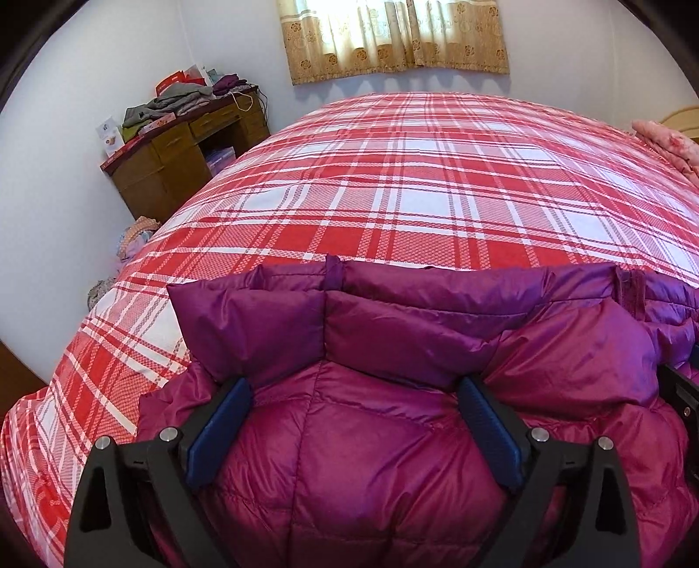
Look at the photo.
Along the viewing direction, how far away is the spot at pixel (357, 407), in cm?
Approximately 9.1 cm.
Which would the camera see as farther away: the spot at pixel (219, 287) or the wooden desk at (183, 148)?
The wooden desk at (183, 148).
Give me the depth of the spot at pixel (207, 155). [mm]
Approximately 1384 mm.
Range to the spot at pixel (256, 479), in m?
Approximately 0.070 m.
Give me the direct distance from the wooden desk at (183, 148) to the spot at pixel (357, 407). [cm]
Approximately 157.4 cm.
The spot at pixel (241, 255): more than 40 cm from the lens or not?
No.
